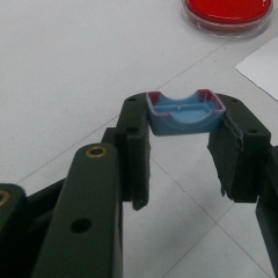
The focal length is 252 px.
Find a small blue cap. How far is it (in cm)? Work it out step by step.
Pixel: (184, 111)
Edge pixels: (148, 114), (224, 111)
Size in the image = √((224 - 148)² + (114 - 111)²) = 76 px
True size ≈ 2.5 cm
Distance = focal length · true size / size in the image = 252 · 2.5 / 76 = 8.3 cm
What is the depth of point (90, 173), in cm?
6.5
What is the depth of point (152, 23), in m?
0.23
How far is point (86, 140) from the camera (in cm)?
16.1
